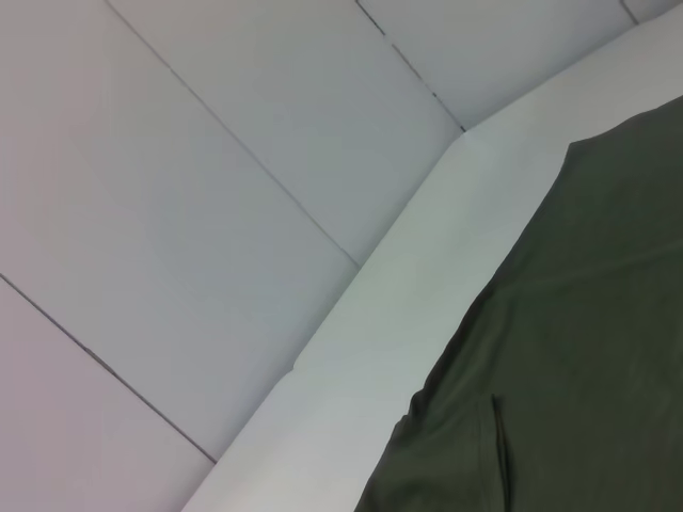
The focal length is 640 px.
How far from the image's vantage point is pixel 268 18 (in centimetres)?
108.3

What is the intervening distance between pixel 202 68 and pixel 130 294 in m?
0.37

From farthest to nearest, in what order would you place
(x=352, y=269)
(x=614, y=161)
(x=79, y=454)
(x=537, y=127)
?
(x=352, y=269) → (x=537, y=127) → (x=79, y=454) → (x=614, y=161)

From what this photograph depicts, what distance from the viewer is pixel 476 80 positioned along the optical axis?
1172 millimetres

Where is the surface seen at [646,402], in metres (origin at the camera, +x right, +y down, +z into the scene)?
(0.170, 0.082, 0.373)

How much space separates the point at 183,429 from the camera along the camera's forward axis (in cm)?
88.5

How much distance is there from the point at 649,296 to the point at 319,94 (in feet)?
2.57

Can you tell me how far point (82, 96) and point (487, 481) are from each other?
2.482ft

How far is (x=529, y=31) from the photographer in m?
1.05

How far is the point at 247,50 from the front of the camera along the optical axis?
3.454 ft

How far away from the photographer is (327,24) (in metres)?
1.15

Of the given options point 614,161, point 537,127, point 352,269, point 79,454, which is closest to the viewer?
point 614,161

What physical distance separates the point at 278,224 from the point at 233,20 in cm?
33.6

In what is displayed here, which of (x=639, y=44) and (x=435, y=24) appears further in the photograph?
(x=435, y=24)

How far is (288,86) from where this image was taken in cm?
108.6

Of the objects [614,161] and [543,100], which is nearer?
[614,161]

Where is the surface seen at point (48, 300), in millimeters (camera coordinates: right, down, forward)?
(-380, 52, 831)

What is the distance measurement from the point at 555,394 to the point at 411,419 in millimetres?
137

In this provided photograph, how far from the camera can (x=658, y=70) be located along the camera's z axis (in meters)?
0.75

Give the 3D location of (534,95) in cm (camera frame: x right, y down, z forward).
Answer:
(31.1, -27.3, 108.4)

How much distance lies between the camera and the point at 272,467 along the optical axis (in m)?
0.72

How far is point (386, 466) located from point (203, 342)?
48.0cm

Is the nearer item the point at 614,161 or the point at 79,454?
the point at 614,161
